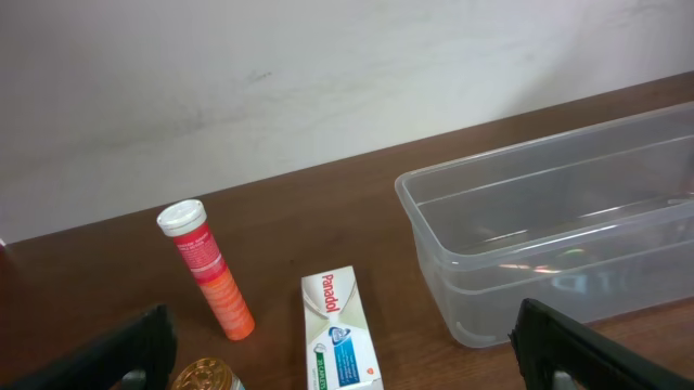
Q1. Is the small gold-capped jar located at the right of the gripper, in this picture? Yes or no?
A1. No.

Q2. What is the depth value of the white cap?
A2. About 253 millimeters from the camera.

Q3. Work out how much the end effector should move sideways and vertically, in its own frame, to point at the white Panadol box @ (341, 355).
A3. Shift 4 millimeters to the left and 145 millimeters down.

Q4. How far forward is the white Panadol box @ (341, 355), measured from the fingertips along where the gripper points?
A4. About 107 millimeters, forward only.

